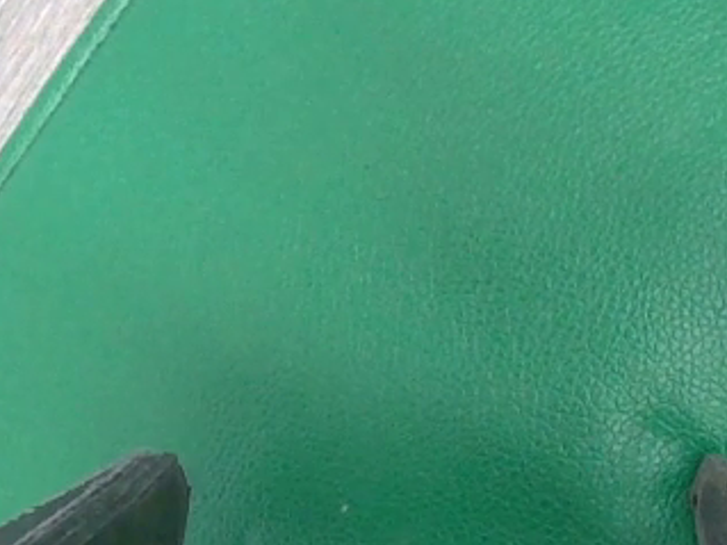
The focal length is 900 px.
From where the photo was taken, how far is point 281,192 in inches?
6.84

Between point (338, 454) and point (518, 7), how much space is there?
87 mm

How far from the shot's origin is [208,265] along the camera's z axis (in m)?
0.18

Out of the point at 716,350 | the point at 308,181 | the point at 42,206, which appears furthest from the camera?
the point at 42,206

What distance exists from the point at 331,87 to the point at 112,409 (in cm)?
7.5

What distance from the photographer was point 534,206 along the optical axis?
0.516ft

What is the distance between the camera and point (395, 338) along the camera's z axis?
162 mm

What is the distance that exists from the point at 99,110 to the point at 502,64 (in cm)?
8.3

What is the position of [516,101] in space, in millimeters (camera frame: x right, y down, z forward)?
(27, -30, 161)

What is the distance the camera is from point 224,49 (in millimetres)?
183

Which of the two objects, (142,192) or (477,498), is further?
(142,192)

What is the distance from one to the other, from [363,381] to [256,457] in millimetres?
25

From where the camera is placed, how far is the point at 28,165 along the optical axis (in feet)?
0.64

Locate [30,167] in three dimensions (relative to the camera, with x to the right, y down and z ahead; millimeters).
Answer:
(-68, -21, 195)

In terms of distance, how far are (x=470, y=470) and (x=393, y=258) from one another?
0.04m

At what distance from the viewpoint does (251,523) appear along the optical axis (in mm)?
166

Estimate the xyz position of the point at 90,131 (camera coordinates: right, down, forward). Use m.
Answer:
(-0.055, -0.028, 0.191)

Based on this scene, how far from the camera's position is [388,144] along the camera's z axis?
16.8 centimetres

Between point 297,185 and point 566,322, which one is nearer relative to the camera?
point 566,322

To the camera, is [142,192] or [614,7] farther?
[142,192]

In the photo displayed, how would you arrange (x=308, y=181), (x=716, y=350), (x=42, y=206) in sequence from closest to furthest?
(x=716, y=350)
(x=308, y=181)
(x=42, y=206)

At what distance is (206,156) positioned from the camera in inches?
7.10

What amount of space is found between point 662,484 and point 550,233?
47mm
